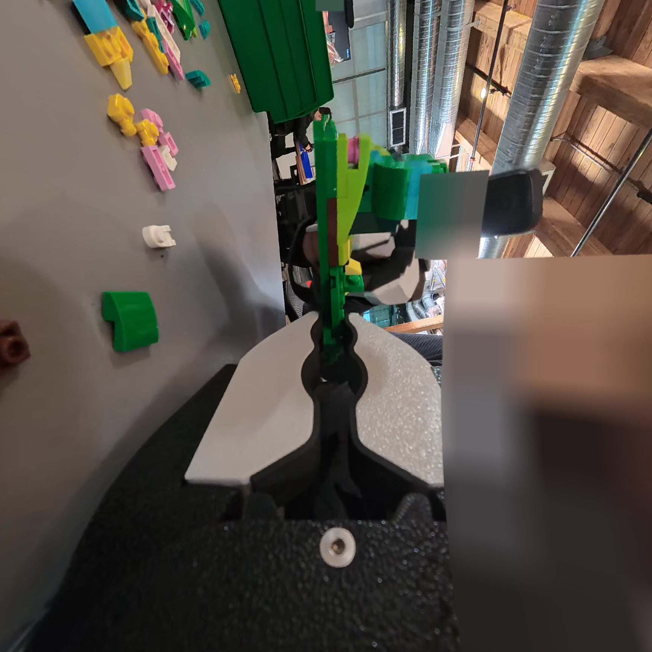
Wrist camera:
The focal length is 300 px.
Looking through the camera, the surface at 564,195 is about 325.6 cm away.
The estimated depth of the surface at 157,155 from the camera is 13.1 cm.
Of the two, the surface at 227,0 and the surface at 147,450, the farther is the surface at 227,0.
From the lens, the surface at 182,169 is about 16.4 cm away.
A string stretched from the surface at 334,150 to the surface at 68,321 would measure 8.2 cm.
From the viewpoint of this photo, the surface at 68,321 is 7.5 cm away.
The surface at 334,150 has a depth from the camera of 8.9 cm.
